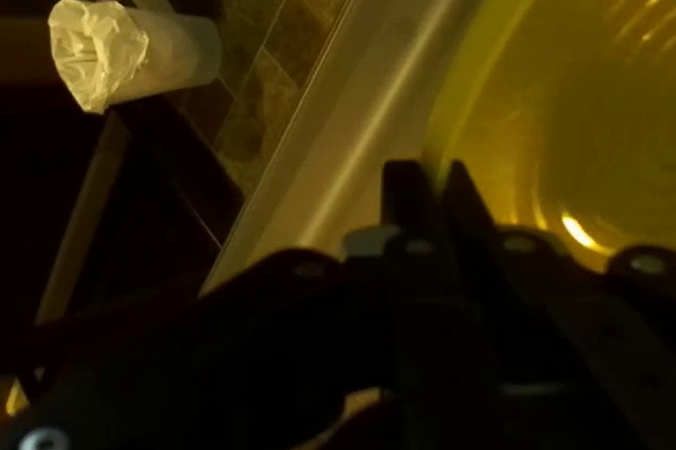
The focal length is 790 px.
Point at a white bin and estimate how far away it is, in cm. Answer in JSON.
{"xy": [130, 51], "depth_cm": 165.3}
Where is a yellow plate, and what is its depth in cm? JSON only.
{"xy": [666, 26], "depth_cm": 18.8}
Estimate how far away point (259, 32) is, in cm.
175.5
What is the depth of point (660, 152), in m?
0.207
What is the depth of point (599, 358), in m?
0.093
